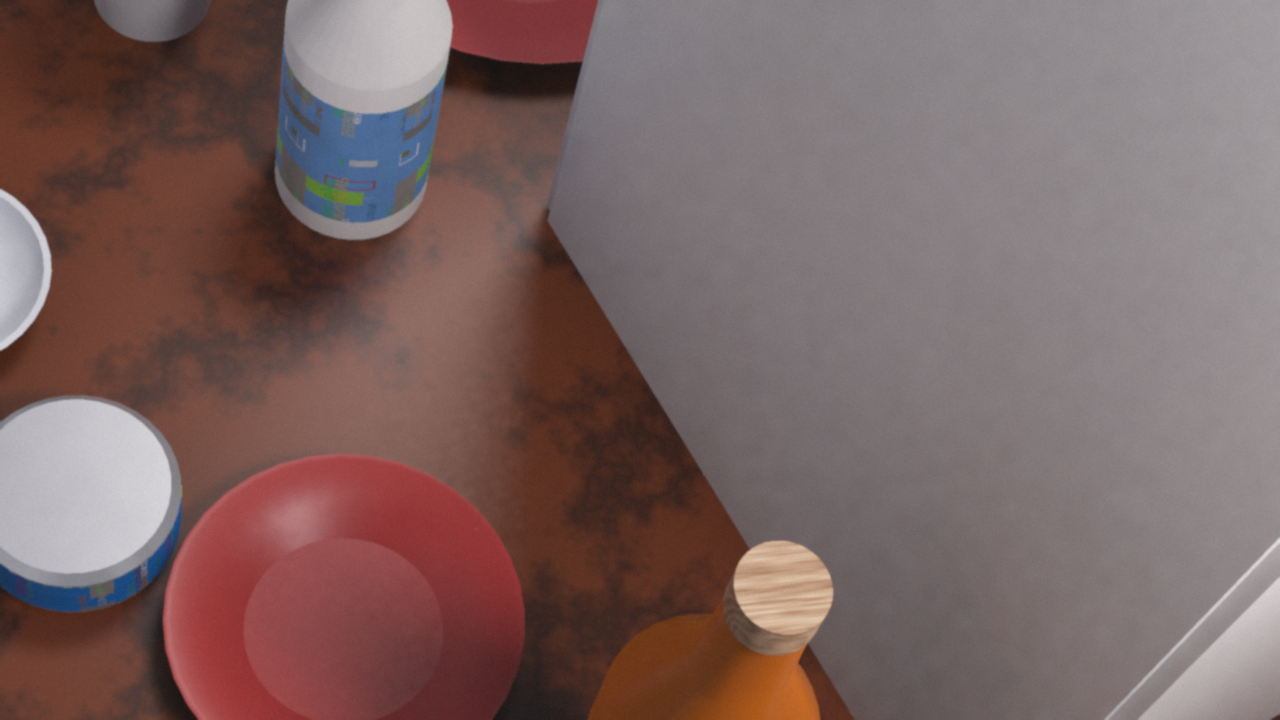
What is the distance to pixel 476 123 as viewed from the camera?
3.785ft

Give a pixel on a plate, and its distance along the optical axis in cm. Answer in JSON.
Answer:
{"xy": [343, 599], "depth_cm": 102.9}

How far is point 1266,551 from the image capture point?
0.727 meters

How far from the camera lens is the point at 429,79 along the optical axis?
3.360ft

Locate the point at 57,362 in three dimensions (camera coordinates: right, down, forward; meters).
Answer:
(-0.249, 0.001, 1.062)

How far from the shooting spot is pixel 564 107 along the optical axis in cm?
116.6

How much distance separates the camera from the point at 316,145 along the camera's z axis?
3.458 feet

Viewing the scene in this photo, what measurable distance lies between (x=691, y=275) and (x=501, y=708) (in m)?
0.194

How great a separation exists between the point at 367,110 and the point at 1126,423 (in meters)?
0.385

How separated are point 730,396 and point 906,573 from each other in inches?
4.86

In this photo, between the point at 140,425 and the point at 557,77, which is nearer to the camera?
the point at 140,425

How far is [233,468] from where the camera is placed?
3.454 feet

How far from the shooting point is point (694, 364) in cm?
104.9

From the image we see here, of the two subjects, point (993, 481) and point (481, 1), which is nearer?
point (993, 481)

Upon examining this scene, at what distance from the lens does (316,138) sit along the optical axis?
1.050 meters

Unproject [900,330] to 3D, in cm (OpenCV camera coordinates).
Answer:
(9.2, -1.0, 87.5)

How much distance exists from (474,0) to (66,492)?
12.78 inches

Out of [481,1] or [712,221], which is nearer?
[712,221]
